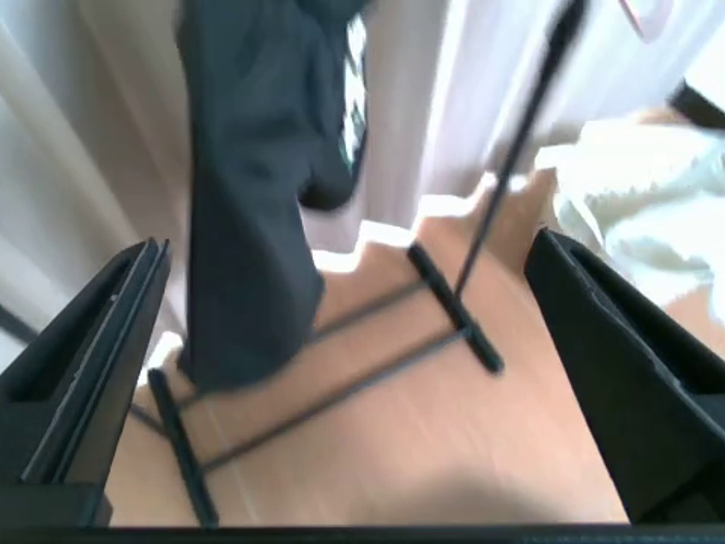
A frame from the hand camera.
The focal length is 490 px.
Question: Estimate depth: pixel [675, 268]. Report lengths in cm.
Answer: Estimated at 112.4 cm.

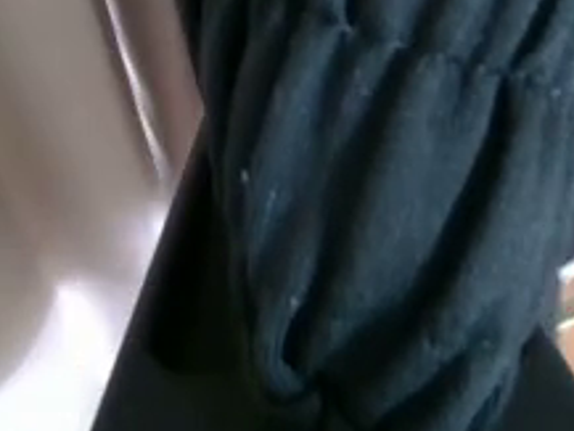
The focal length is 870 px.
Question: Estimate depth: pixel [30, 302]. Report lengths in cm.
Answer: Estimated at 83.4 cm.

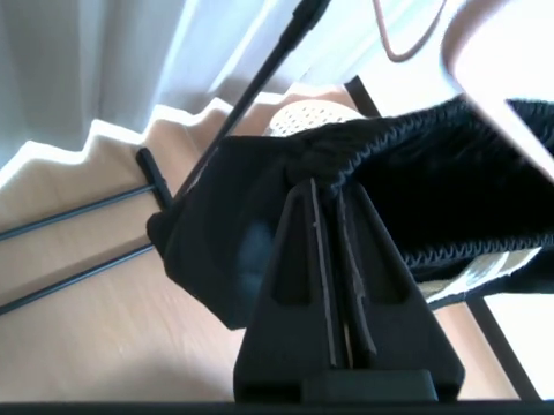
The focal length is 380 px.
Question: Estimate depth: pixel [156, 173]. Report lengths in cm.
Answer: Estimated at 114.3 cm.

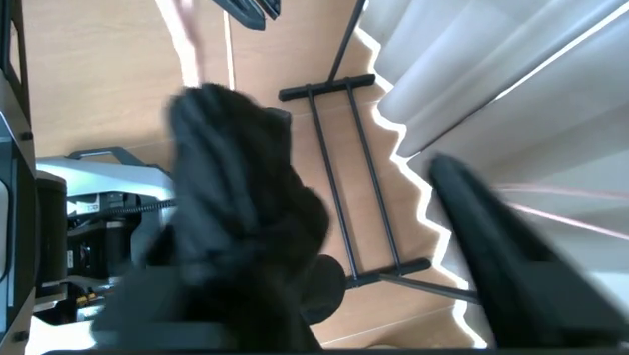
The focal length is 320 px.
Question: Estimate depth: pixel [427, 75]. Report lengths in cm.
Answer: Estimated at 100.5 cm.

